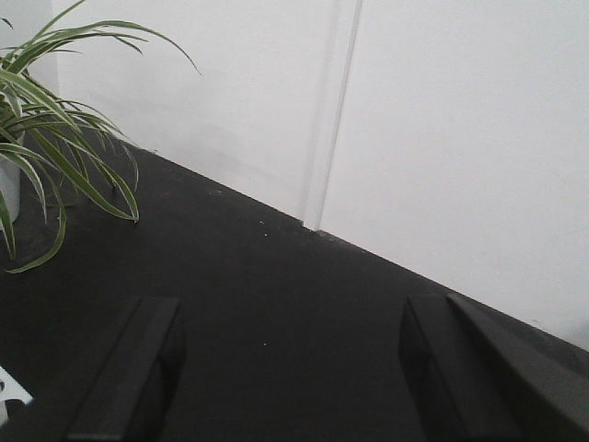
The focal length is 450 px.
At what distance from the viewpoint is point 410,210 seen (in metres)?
0.68

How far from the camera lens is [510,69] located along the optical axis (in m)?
0.56

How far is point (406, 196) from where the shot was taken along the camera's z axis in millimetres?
681

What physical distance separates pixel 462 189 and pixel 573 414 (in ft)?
1.96

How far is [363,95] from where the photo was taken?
26.35 inches

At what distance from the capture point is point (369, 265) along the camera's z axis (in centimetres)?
70.7

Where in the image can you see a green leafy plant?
(55,120)

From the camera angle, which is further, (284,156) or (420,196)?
(284,156)

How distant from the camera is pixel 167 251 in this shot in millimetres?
663

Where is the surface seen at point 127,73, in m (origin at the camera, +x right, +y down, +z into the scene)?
(-0.345, -0.272, 0.944)

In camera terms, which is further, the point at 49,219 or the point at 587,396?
the point at 49,219

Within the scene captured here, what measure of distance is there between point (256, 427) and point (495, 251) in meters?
0.40

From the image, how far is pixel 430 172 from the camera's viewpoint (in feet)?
2.13

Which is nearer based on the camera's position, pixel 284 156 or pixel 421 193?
pixel 421 193

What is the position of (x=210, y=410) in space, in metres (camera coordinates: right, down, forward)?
(-0.082, 0.199, 0.443)

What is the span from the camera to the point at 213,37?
31.15 inches

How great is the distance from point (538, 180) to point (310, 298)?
1.074 ft

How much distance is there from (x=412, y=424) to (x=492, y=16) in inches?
18.54
